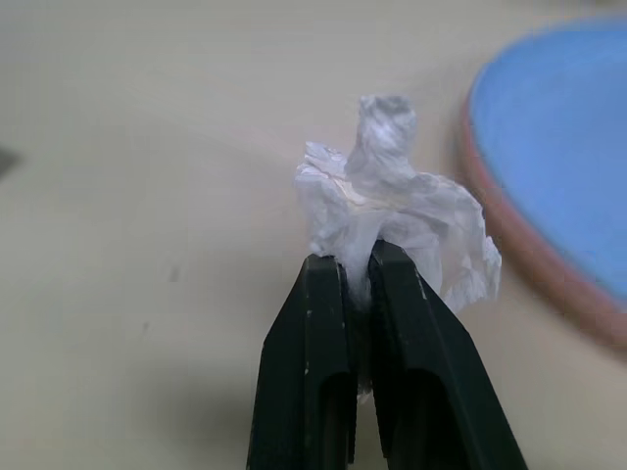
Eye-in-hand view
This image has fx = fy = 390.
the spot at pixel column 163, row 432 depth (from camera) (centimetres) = 9.0
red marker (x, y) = not in the image
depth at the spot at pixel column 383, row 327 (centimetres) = 6.6
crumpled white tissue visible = yes
